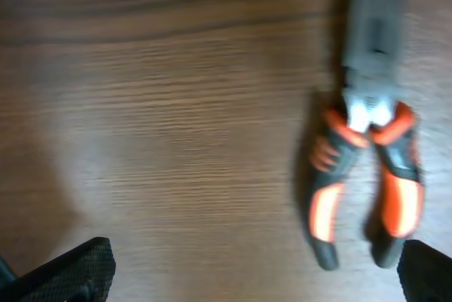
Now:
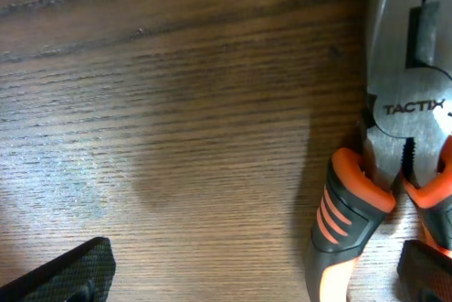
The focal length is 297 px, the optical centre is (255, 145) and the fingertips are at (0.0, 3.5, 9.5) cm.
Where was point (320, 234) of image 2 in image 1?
[315, 169]
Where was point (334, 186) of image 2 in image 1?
[326, 130]
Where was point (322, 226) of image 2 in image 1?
[317, 163]
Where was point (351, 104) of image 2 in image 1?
[337, 80]
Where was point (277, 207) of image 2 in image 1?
[284, 156]
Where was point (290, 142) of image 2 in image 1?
[296, 105]
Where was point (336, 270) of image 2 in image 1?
[326, 194]
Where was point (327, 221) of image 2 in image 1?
[320, 158]
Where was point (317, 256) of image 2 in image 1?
[312, 185]
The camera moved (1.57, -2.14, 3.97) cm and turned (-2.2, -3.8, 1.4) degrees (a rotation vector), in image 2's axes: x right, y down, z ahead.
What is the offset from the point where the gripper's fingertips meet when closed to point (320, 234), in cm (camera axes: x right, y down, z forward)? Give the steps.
Same point in image 1: (315, 169)
Lens distortion: small
Without the rotation = (315, 169) rotated by (2.2, 3.8, -1.4) degrees = (336, 156)
Disparity in y = 156 - 234 = -78 px
Pixels from centre = 156 - 145 = 11 px
Depth = (focal length * move down - pixels from centre * move ahead) / disparity = (297 * (-2.14) - 11 * 3.97) / (-78) = (-635.58 - 43.67) / (-78) = -679.25 / (-78) = 8.7 cm
Right of the camera = (x - centre x) * depth / focal length = (320 - 255) * 8.7 / 297 = 1.9 cm
Down from the camera = (y - centre y) * depth / focal length = (234 - 145) * 8.7 / 297 = 2.6 cm
Offset = (right, down, depth) - fingertips = (1.9, 2.6, 8.7) - (0.0, 3.5, 9.5) = (1.9, -0.9, -0.8) cm
Between the fingers? maybe
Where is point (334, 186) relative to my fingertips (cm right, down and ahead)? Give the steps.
Same point in image 1: (326, 130)
Lens distortion: small
Without the rotation = (326, 130) rotated by (2.2, 3.8, -1.4) degrees = (347, 116)
Disparity in y = 116 - 186 = -70 px
Pixels from centre = 116 - 145 = -29 px
Depth = (focal length * move down - pixels from centre * move ahead) / disparity = (297 * (-2.14) - (-29) * 3.97) / (-70) = (-635.58 - (-115.13)) / (-70) = -520.45 / (-70) = 7.4 cm
Right of the camera = (x - centre x) * depth / focal length = (334 - 255) * 7.4 / 297 = 2.0 cm
Down from the camera = (y - centre y) * depth / focal length = (186 - 145) * 7.4 / 297 = 1.0 cm
Offset = (right, down, depth) - fingertips = (2.0, 1.0, 7.4) - (0.0, 3.5, 9.5) = (2.0, -2.5, -2.1) cm
Between the fingers? no
